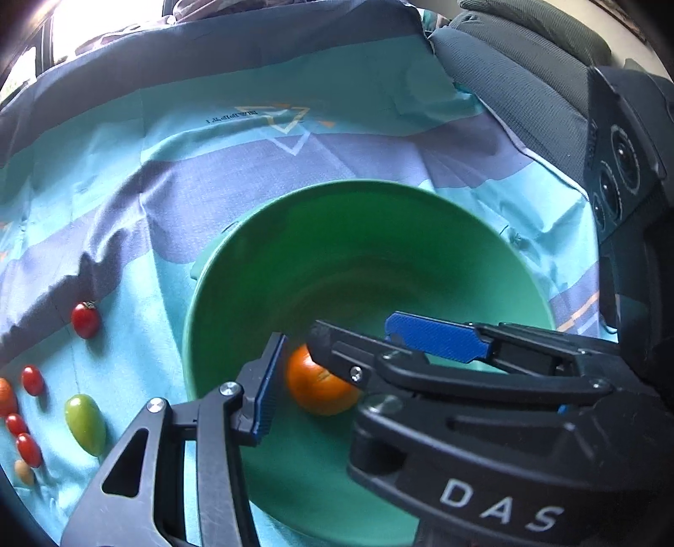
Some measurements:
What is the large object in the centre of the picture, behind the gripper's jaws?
It is a green bowl.

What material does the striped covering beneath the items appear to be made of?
Fabric

What's the as-the-crow-flies distance from the surface at [249, 207] to the green bowl at [358, 253] in cm? Digits only.
12.3

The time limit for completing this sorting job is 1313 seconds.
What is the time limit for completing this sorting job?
1313 seconds

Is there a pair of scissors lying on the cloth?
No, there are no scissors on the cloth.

Give the depth of the surface at [183, 103] relative to the camera. (in cm) Digits only.
31.2

Along the viewing direction, how far away is the green bowl at [358, 253] in cm? Digits only.
18.8

